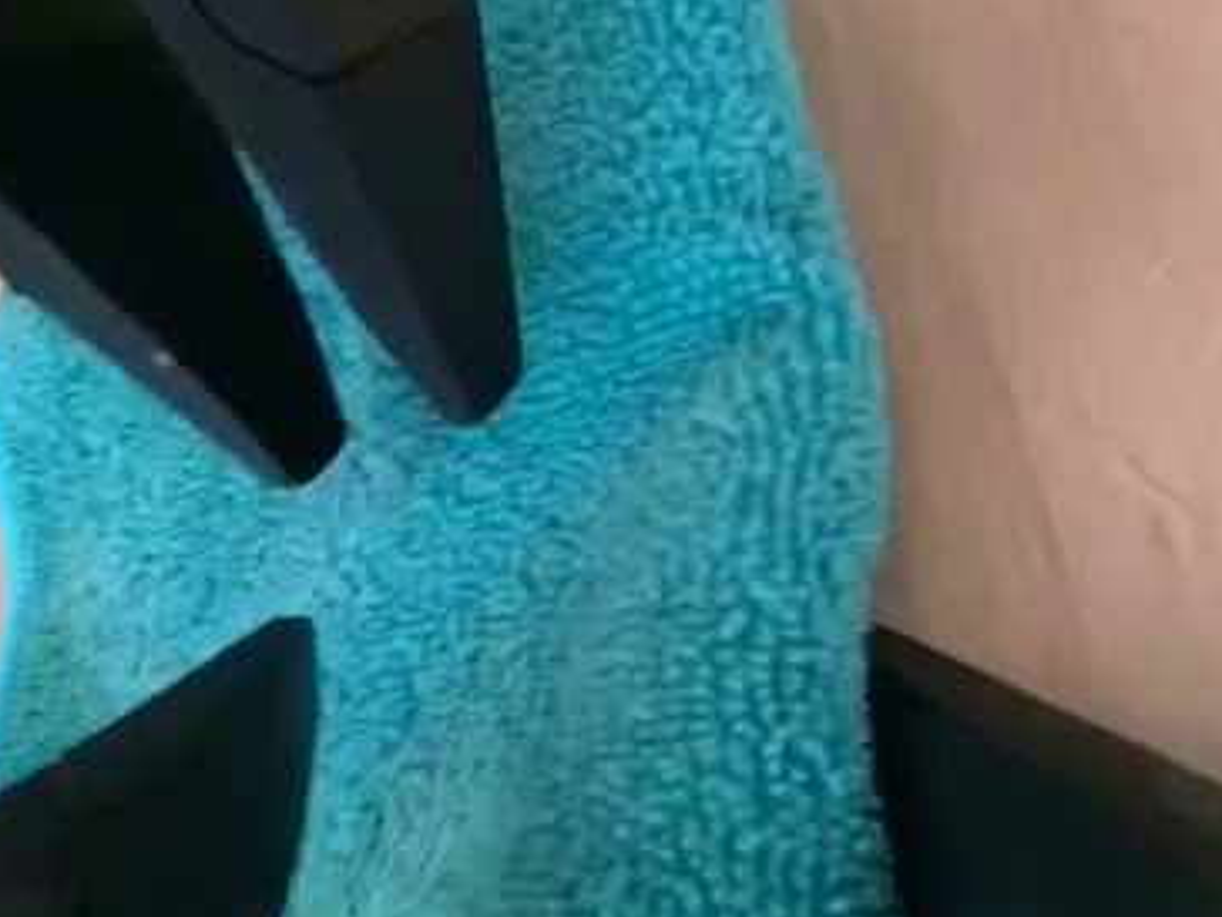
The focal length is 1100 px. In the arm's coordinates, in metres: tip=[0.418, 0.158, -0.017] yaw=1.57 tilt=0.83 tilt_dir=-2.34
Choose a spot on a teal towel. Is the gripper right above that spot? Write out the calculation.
Teal towel: at (602, 555)
Going straight down, the gripper lands at: (608, 675)
Offset right in the picture ≈ 0.001 m
Offset up in the picture ≈ 0.012 m
Picture right, in the arm's axes = (cos(yaw), sin(yaw)) = (cos(1.57), sin(1.57)) = (0.001, 1.000)
Picture up, in the arm's axes = (-sin(yaw), cos(yaw)) = (-1.000, 0.001)
Move = offset right · picture right + offset up · picture up = 0.001 · (0.001, 1.000) + 0.012 · (-1.000, 0.001) = (-0.012, 0.001) m
Target = tip + move = (0.418, 0.158) + (-0.012, 0.001) = (0.406, 0.159) m
Length of the move = √((-0.012)² + 0.001²) = 0.012 m
Lined up (within 0.02 m)? 0.012 < 0.02, so yes
